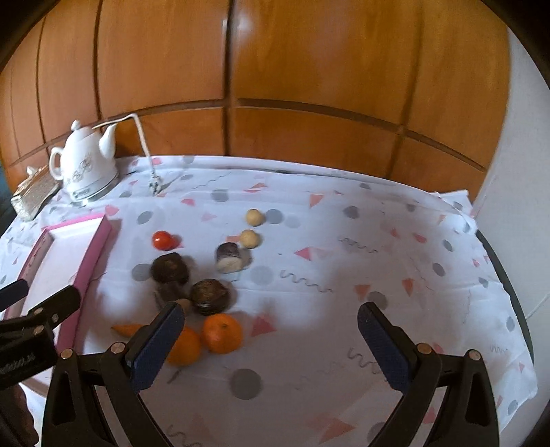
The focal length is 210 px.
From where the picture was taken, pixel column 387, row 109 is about 34.0cm away.
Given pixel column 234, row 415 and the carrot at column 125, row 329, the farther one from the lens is the carrot at column 125, row 329.
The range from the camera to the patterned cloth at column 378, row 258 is 29.6cm.
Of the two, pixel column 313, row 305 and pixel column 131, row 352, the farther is pixel column 313, row 305.
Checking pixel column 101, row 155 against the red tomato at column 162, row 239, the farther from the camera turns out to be pixel column 101, row 155.
